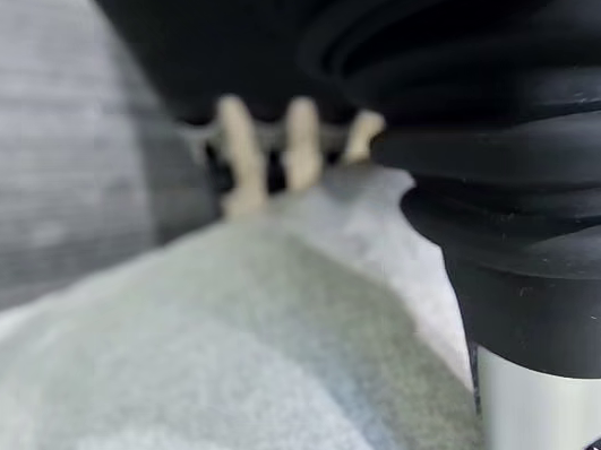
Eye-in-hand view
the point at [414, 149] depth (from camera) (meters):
0.073
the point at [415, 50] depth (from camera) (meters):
0.068
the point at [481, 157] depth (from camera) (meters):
0.064
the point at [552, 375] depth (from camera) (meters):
0.076
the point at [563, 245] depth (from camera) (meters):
0.067
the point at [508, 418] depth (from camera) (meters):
0.084
